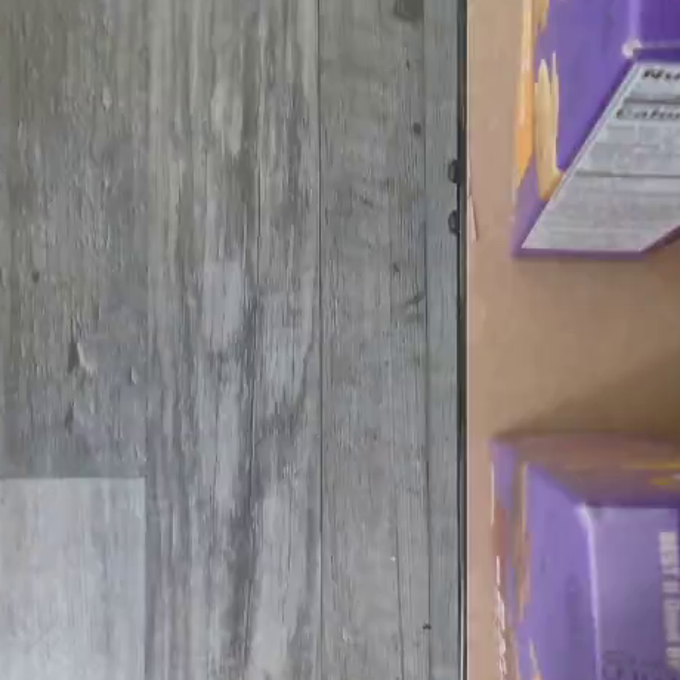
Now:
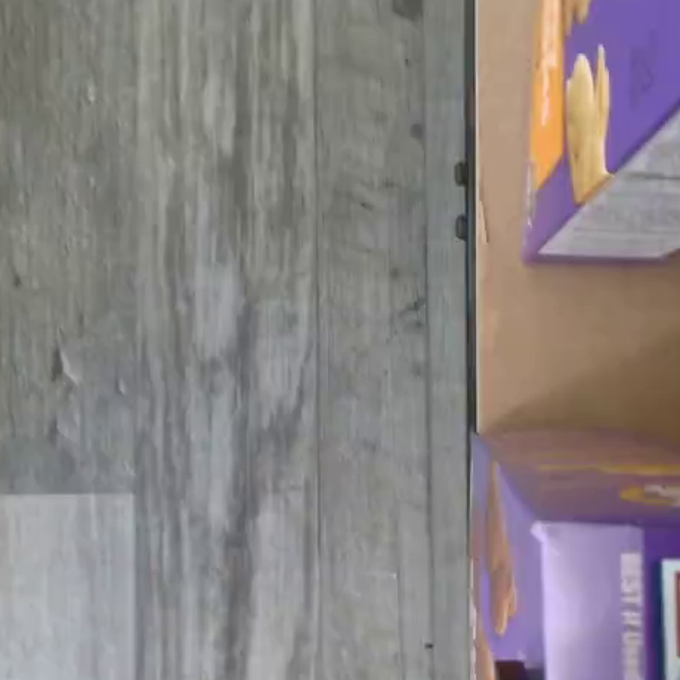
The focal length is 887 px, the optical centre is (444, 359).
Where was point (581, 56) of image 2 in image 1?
[543, 62]
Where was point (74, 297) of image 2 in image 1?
[90, 292]
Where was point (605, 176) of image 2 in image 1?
[558, 175]
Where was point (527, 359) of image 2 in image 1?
[514, 350]
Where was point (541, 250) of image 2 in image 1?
[524, 244]
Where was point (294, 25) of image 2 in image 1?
[299, 30]
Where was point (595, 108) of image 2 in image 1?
[550, 111]
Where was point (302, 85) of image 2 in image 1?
[306, 87]
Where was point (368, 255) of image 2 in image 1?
[369, 250]
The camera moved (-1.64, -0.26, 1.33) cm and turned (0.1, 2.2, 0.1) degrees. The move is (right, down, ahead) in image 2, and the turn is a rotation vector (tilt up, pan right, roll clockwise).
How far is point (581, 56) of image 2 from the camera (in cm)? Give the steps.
Same point in image 1: (543, 62)
Lens distortion: small
With the camera's turn undone = (543, 62) rotated by (-0.1, -2.2, -0.1) degrees = (508, 65)
Parallax in x = 508 − 581 = -73 px
Pixels from centre = 508 − 444 = 64 px
Depth = (focal length × move right − pixels from centre × move ahead) ÷ parallax = (887 × (-1.64) − 64 × 1.33) ÷ (-73) = (-1454.68 − 85.12) ÷ (-73) = -1539.8 ÷ (-73) = 21.1 cm
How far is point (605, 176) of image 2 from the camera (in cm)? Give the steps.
Same point in image 1: (558, 175)
Lens distortion: small
With the camera's turn undone = (558, 175) rotated by (-0.1, -2.2, -0.1) degrees = (523, 177)
Parallax in x = 523 − 605 = -82 px
Pixels from centre = 523 − 444 = 79 px
Depth = (focal length × move right − pixels from centre × move ahead) ÷ parallax = (887 × (-1.64) − 79 × 1.33) ÷ (-82) = (-1454.68 − 105.07) ÷ (-82) = -1559.75 ÷ (-82) = 19.0 cm
